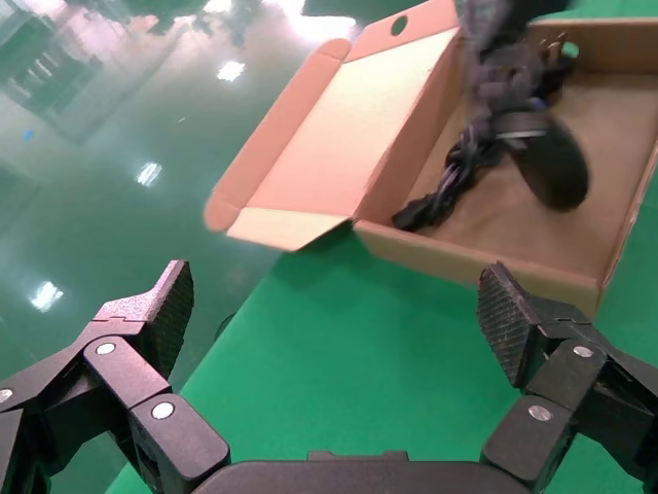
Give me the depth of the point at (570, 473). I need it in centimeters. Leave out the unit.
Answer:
27.8
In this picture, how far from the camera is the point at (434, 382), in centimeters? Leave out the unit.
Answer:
33.1
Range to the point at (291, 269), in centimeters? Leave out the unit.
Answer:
43.0
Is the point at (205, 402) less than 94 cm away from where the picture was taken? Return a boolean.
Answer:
true
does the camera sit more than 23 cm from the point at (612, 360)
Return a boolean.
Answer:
false
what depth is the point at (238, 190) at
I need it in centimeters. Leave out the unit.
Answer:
51.1
